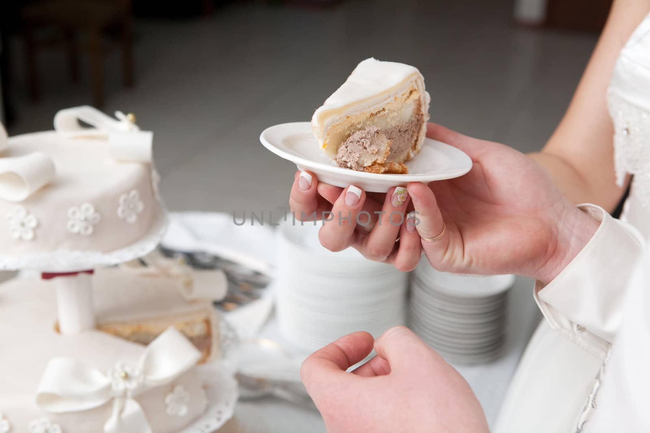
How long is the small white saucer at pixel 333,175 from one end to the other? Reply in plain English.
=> From one end to the other, the small white saucer at pixel 333,175 is roughly 140 mm.
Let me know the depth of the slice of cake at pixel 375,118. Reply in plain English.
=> The depth at the slice of cake at pixel 375,118 is 678 mm.
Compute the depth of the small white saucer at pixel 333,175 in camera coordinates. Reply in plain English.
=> The image puts the small white saucer at pixel 333,175 at a depth of 600 mm.
